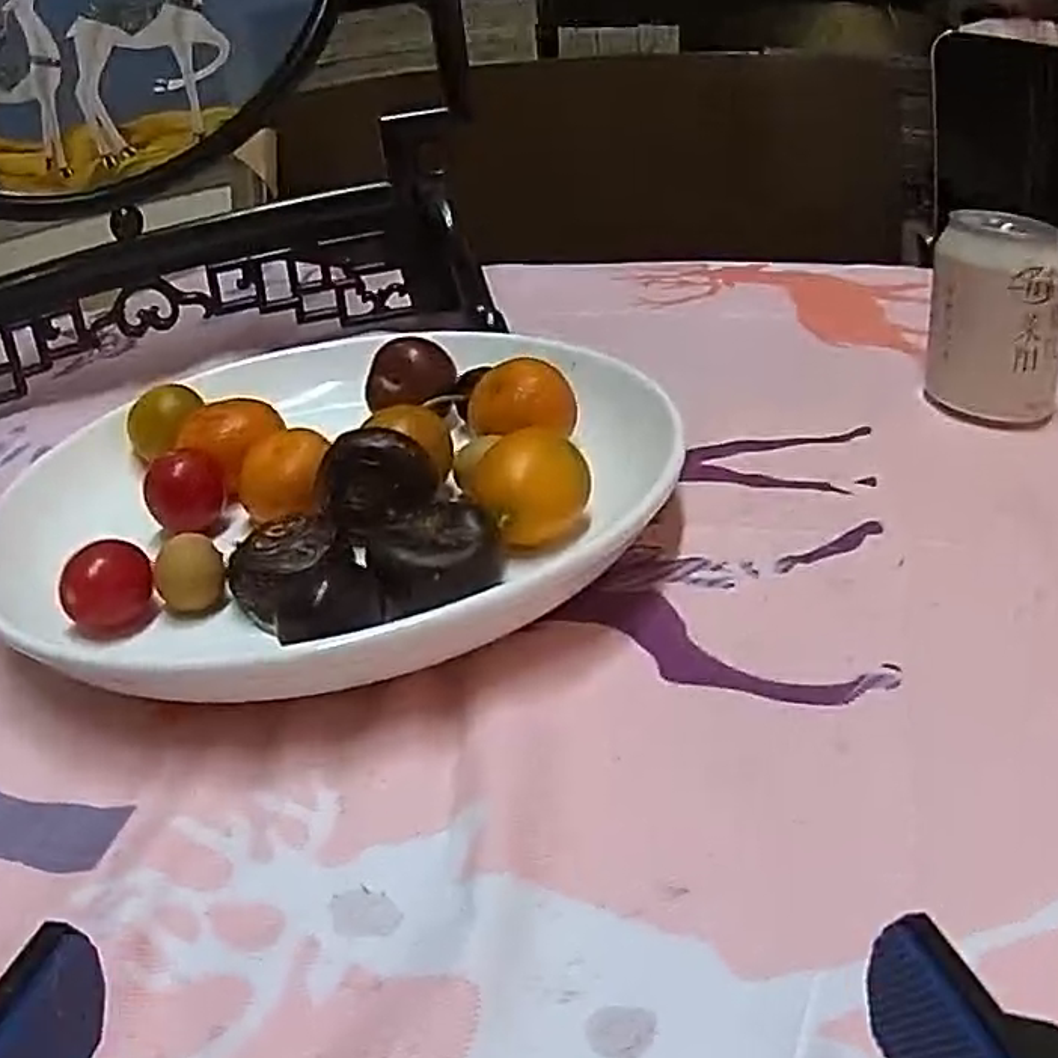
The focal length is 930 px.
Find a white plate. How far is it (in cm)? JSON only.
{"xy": [73, 499], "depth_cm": 34.7}
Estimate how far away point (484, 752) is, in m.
0.24
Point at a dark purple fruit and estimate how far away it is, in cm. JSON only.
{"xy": [374, 472], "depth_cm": 29.0}
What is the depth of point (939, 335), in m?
0.36
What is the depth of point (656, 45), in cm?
99.2
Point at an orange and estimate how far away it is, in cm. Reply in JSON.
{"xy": [525, 391], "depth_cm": 32.4}
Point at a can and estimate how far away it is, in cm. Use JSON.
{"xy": [1002, 275], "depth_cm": 32.2}
